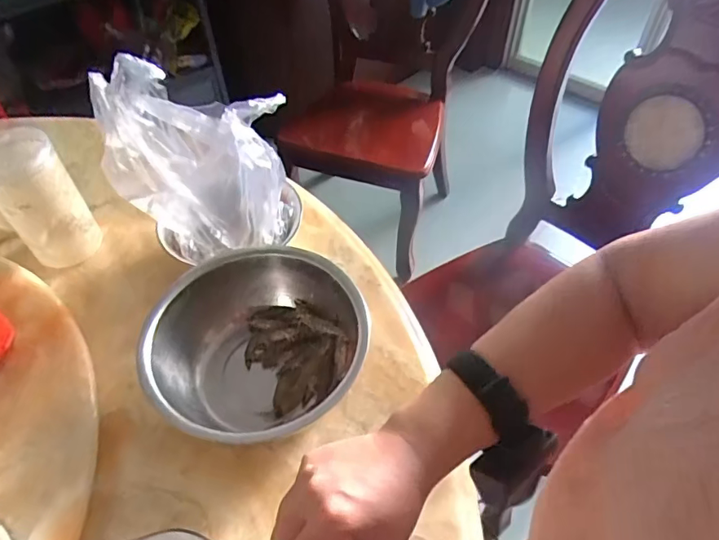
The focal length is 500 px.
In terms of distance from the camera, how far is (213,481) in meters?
0.459

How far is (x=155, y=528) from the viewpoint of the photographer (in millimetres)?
430

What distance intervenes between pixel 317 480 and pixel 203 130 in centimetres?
34.6

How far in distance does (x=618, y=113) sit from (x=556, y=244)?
31.9 centimetres

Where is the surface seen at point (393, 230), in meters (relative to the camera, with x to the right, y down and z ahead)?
(0.103, -0.120, 1.513)

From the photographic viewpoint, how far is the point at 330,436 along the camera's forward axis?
1.580ft

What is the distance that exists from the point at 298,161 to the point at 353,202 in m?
0.196

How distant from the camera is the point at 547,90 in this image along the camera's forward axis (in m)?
0.909

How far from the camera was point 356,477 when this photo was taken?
1.011 ft

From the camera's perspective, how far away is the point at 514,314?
371 mm

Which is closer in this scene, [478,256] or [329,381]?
[329,381]

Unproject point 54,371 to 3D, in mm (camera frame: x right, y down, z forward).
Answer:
(-304, 101, 494)

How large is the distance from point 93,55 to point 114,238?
95.4 centimetres

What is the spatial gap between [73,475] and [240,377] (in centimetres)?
16.8

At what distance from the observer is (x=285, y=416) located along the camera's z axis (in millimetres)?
487

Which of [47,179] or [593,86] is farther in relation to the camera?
[593,86]

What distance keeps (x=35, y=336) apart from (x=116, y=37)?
44.39 inches

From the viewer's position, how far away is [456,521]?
432mm

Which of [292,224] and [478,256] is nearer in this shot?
[292,224]

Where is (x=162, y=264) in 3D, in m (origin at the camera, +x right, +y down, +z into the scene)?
(-0.238, -0.006, 0.601)

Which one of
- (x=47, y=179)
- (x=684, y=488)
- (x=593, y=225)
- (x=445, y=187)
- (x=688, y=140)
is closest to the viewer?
(x=684, y=488)

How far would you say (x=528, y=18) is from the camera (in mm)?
2035

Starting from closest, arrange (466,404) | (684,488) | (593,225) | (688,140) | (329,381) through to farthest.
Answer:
(684,488), (466,404), (329,381), (688,140), (593,225)
